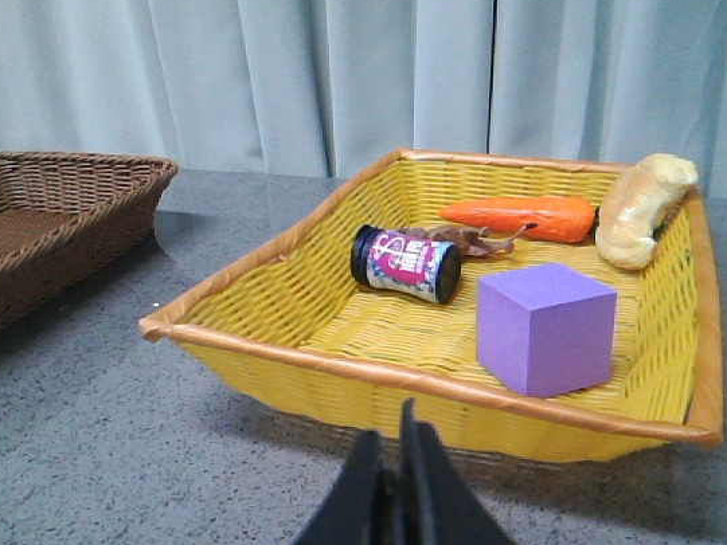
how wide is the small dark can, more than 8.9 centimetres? No.
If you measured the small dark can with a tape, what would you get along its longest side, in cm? 8.6
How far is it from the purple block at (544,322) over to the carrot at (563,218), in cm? 24.3
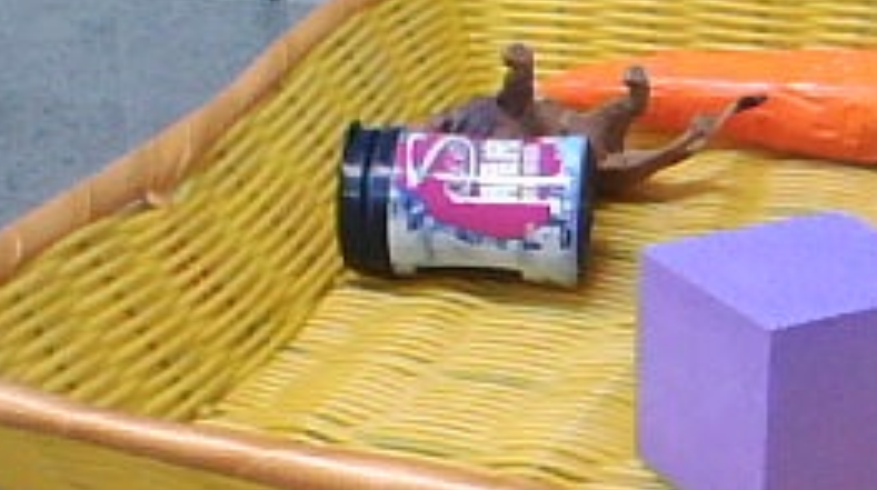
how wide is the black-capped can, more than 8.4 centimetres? No.
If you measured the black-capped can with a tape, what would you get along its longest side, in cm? 7.8
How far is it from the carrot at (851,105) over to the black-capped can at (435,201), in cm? 17.5
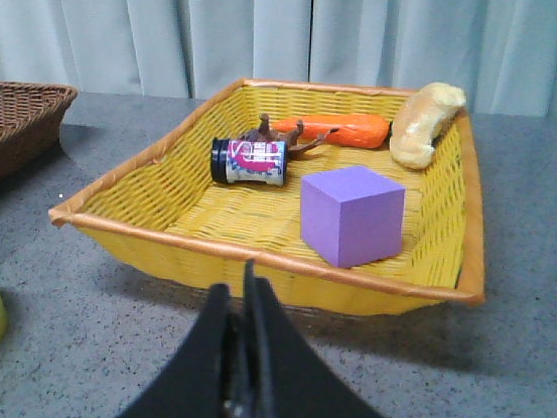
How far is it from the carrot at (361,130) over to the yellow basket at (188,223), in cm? 25.1
